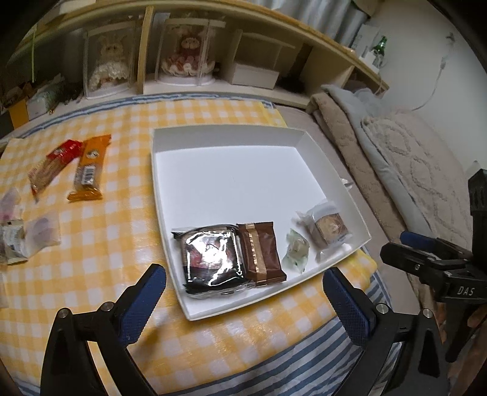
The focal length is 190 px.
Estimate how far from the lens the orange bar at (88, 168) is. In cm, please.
20.0 centimeters.

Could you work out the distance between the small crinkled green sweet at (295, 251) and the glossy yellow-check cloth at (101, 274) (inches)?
9.8 inches.

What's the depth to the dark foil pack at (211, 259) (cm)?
20.2 centimeters.

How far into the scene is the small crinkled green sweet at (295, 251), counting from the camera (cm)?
25.1 centimeters.

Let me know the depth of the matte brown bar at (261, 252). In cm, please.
24.2 centimeters.

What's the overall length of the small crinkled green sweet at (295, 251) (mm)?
53 millimeters.

